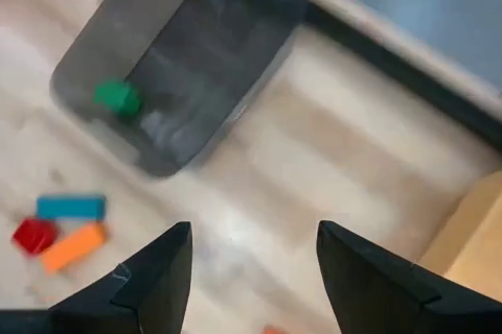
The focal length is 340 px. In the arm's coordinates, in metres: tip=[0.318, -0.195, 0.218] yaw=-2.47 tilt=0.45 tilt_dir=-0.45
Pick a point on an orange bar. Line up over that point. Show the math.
Orange bar: at (87, 239)
Where the gripper would land: (290, 212)
Error right in the picture ≈ -0.206 m
Error up in the picture ≈ -0.029 m
Picture right, in the arm's axes = (cos(yaw), sin(yaw)) = (cos(-2.47), sin(-2.47)) = (-0.783, -0.622)
Picture up, in the arm's axes = (-sin(yaw), cos(yaw)) = (0.622, -0.783)
Move = error right × picture right + error up × picture up = -0.206 × (-0.783, -0.622) + (-0.029) × (0.622, -0.783) = (0.143, 0.151) m
Goal = tip + move = (0.318, -0.195) + (0.143, 0.151) = (0.461, -0.044) m
Distance to move = √(0.143² + 0.151²) = 0.208 m
Already lined up (within 0.02 m)? 0.208 ≥ 0.02, so no
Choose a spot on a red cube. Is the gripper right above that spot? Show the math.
Red cube: at (36, 235)
Where the gripper would land: (290, 212)
Error right in the picture ≈ -0.260 m
Error up in the picture ≈ -0.025 m
Picture right, in the arm's axes = (cos(yaw), sin(yaw)) = (cos(-2.47), sin(-2.47)) = (-0.783, -0.622)
Picture up, in the arm's axes = (-sin(yaw), cos(yaw)) = (0.622, -0.783)
Move = error right × picture right + error up × picture up = -0.260 × (-0.783, -0.622) + (-0.025) × (0.622, -0.783) = (0.188, 0.181) m
Goal = tip + move = (0.318, -0.195) + (0.188, 0.181) = (0.506, -0.014) m
Distance to move = √(0.188² + 0.181²) = 0.261 m
Lined up (within 0.02 m)? 0.261 ≥ 0.02, so no
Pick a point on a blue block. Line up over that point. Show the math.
Blue block: at (82, 208)
Where the gripper would land: (290, 212)
Error right in the picture ≈ -0.212 m
Error up in the picture ≈ 0.004 m
Picture right, in the arm's axes = (cos(yaw), sin(yaw)) = (cos(-2.47), sin(-2.47)) = (-0.783, -0.622)
Picture up, in the arm's axes = (-sin(yaw), cos(yaw)) = (0.622, -0.783)
Move = error right × picture right + error up × picture up = -0.212 × (-0.783, -0.622) + 0.004 × (0.622, -0.783) = (0.168, 0.129) m
Goal = tip + move = (0.318, -0.195) + (0.168, 0.129) = (0.486, -0.066) m
Distance to move = √(0.168² + 0.129²) = 0.212 m
Already lined up (within 0.02 m)? 0.212 ≥ 0.02, so no
